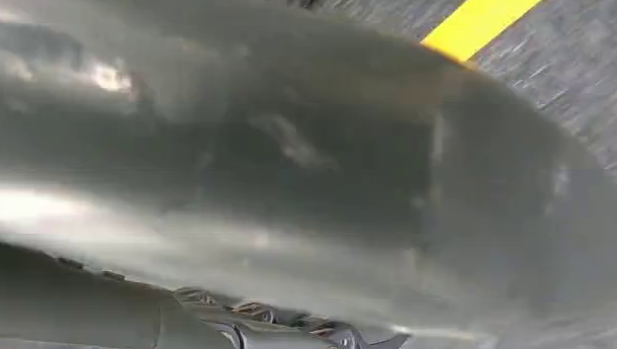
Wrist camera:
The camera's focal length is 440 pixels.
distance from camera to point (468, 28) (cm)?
60.9 cm
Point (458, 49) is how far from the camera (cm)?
62.0 cm
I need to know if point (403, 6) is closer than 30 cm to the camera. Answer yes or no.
no
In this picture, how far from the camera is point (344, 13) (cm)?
69.8 cm
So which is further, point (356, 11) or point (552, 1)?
point (356, 11)
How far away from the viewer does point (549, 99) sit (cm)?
56.6 cm
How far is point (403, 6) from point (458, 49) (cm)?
10.4 cm
